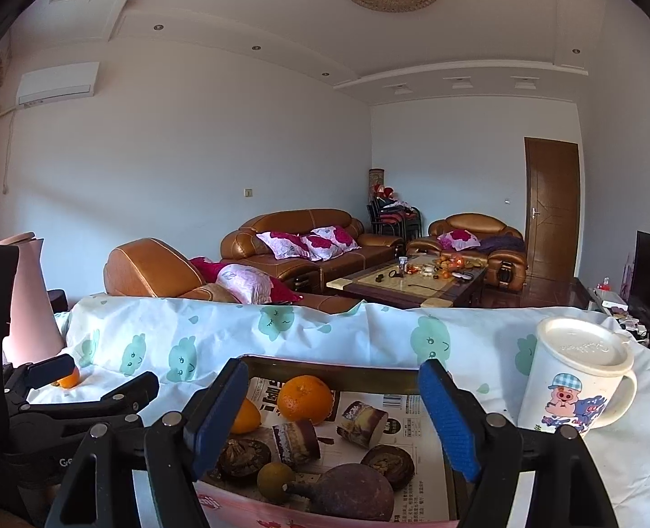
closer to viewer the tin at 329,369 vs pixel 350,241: The tin at 329,369
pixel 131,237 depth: 1.97 meters
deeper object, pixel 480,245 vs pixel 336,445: Pixel 480,245
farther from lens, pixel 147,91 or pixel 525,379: Pixel 147,91
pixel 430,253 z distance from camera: 3.29 meters
